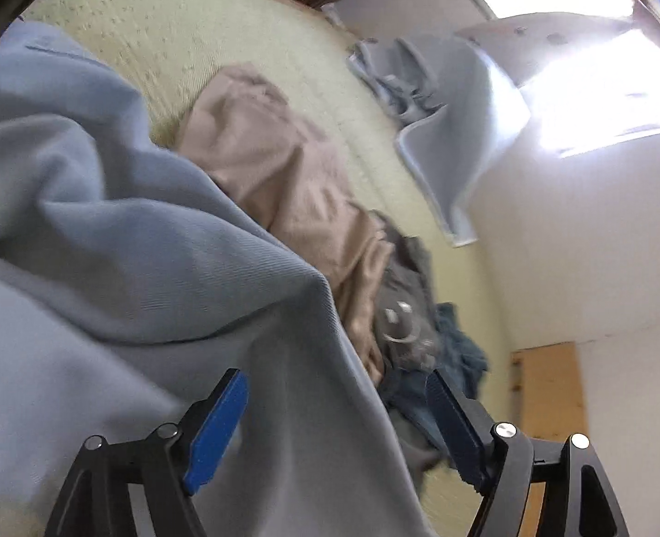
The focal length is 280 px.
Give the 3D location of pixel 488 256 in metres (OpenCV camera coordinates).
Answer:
(0.795, -0.074, 1.268)

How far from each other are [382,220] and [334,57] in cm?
49.9

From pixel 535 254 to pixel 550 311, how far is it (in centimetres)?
36.7

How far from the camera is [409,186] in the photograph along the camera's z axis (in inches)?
23.60

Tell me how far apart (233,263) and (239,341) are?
0.04 meters

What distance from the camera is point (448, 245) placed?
71.3 centimetres

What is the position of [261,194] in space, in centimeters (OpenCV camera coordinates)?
(-4.0, -4.4, 15.9)

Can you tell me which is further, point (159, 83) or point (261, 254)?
point (159, 83)

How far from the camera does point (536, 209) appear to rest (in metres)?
1.04

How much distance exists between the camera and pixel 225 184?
14.4cm

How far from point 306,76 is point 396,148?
0.30m

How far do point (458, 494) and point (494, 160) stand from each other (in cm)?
95.4

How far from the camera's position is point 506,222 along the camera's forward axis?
1150mm

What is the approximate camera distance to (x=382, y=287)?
11.49 inches

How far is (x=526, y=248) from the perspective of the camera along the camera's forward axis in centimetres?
115.1

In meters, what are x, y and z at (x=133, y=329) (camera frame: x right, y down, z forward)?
(-0.083, 0.023, 0.096)

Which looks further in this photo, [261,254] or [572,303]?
[572,303]

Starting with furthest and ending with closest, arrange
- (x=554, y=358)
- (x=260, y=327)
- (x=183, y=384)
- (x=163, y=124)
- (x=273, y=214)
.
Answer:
(x=554, y=358) > (x=163, y=124) > (x=273, y=214) > (x=260, y=327) > (x=183, y=384)

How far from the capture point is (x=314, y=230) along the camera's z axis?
6.73 inches

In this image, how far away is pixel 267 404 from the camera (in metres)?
0.13

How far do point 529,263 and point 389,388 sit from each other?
131.3cm

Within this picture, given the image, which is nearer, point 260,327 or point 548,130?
point 260,327

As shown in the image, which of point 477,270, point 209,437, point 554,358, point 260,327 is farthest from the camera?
point 554,358
